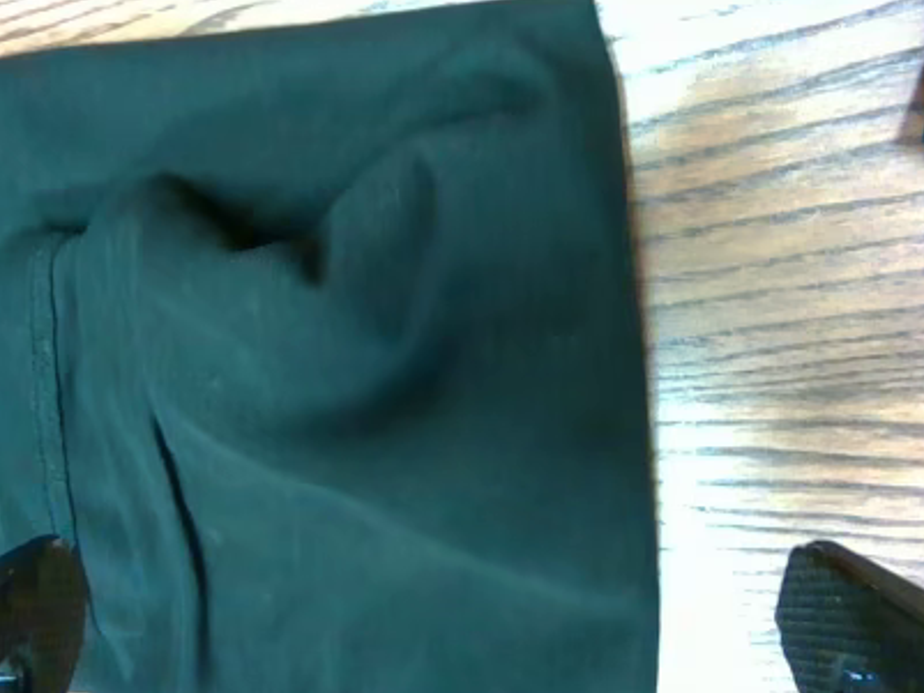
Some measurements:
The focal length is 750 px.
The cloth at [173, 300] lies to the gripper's left.
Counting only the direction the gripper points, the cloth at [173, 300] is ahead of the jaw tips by 9.7 centimeters.
